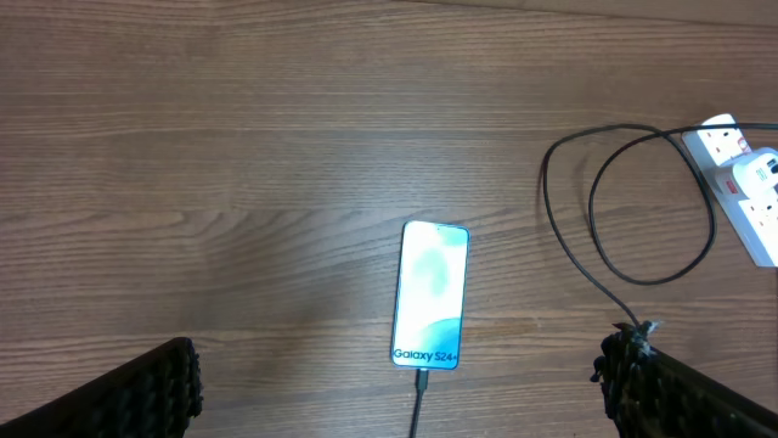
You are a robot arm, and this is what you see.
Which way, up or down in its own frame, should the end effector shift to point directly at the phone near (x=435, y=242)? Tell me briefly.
Move the gripper down.
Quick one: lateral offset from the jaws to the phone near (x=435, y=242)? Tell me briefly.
Just about 5.1 cm right.
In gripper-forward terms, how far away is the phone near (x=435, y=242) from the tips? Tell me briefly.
About 31.8 cm, forward only.
